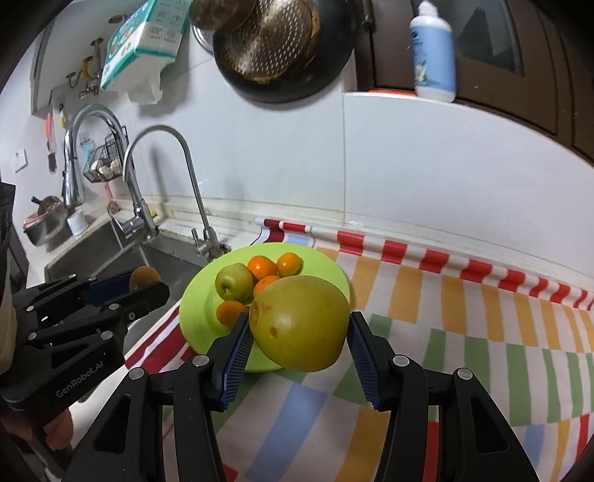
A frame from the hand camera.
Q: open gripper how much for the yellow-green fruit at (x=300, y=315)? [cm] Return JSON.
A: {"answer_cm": 4.4}
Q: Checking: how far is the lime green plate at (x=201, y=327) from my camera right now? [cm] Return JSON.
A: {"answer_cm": 24.7}
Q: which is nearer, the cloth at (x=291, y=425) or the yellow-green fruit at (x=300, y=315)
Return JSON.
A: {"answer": "yellow-green fruit"}
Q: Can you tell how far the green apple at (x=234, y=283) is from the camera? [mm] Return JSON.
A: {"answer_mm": 265}
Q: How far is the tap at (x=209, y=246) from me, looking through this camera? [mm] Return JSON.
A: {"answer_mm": 391}
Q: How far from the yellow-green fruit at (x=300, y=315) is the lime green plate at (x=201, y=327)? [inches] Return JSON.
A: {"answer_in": 8.1}
